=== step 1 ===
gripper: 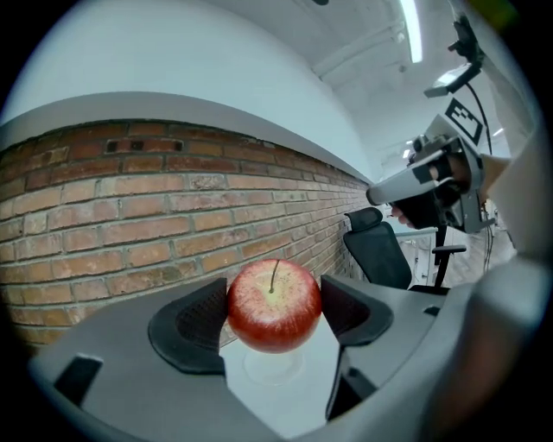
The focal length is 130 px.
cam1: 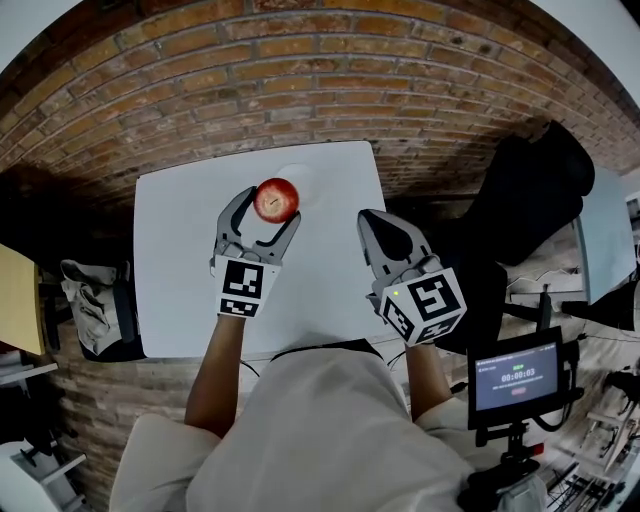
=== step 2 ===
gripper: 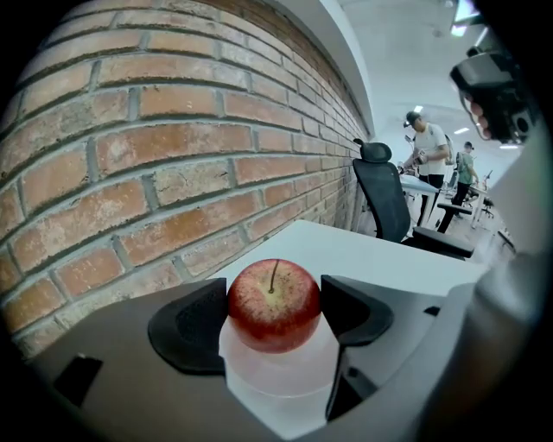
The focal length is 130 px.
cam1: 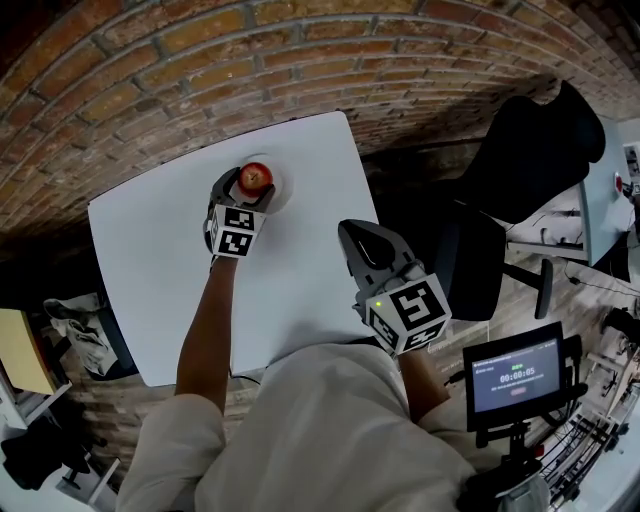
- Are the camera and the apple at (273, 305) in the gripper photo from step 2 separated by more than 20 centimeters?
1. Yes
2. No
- 2.
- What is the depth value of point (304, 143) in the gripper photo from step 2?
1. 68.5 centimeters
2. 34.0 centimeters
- 2.
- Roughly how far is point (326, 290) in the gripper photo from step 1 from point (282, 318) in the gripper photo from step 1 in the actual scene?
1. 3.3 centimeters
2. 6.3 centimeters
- 1.
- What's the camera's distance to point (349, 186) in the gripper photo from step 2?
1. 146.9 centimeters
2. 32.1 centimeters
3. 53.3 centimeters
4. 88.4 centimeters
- 4.
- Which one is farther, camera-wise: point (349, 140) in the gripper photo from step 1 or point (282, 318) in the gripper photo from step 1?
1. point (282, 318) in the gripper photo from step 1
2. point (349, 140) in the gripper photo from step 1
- 2.
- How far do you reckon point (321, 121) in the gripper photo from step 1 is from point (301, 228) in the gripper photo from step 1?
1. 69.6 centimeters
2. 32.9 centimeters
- 1.
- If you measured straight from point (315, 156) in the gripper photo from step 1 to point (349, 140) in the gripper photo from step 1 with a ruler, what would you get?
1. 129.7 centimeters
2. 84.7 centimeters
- 2.
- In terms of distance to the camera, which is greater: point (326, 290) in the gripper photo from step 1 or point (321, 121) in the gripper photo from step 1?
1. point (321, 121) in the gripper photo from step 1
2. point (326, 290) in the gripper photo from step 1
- 1.
